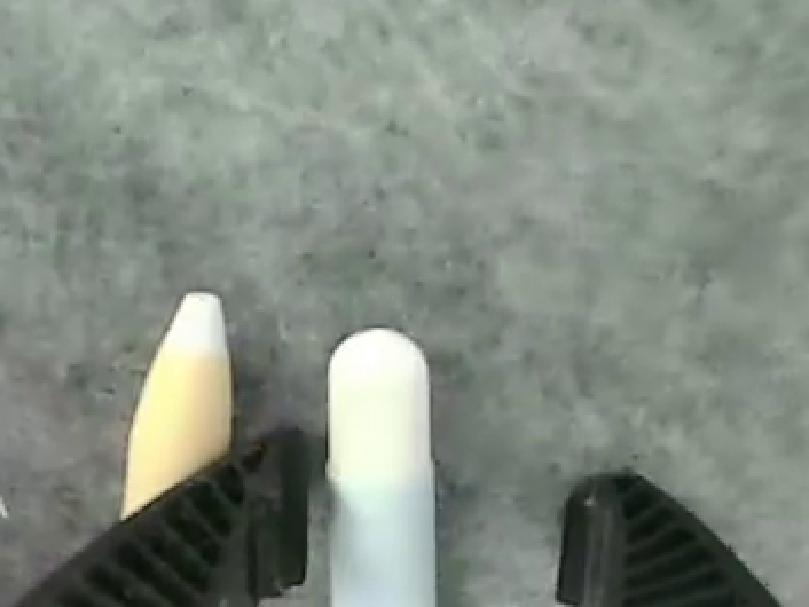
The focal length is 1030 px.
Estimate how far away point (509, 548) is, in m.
0.13
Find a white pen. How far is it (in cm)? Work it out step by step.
Location: (379, 466)
Edges: (330, 587), (433, 585)
Span in pixels = √((433 - 330)² + (587 - 585)²) = 103 px
True span ≈ 1.3 cm
Depth = focal length × true span / span in pixels = 1030 × 1.3 / 103 = 13.0 cm
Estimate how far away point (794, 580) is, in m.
0.13
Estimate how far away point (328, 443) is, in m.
0.13
